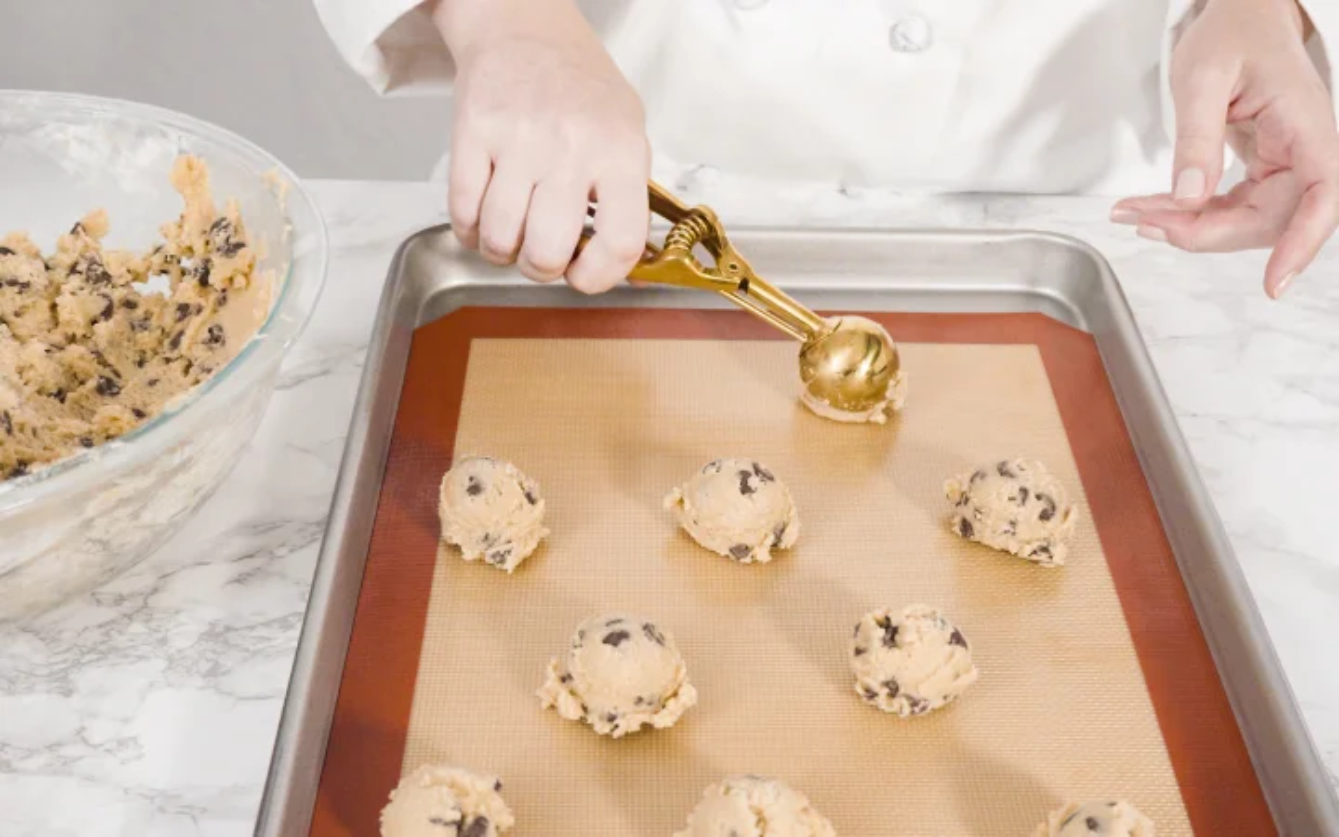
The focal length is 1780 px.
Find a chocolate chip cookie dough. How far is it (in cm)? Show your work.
Position in the image: (620, 677)
Endpoints: (549, 676), (687, 679)
Apparent size = √((687 − 549)² + (679 − 676)²) = 138 px
Physical size ≈ 4.8 cm
Distance from the camera = focal length × physical size / apparent size = 1780 × 4.8 / 138 = 61.9 cm
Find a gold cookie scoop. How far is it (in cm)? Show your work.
Position in the image: (826, 346)
Endpoints: (584, 231), (897, 406)
Apparent size = √((897 − 584)² + (406 − 231)²) = 359 px
Physical size ≈ 14.6 cm
Distance from the camera = focal length × physical size / apparent size = 1780 × 14.6 / 359 = 72.4 cm
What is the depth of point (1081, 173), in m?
0.882
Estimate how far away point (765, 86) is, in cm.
84.3
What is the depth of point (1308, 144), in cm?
70.4
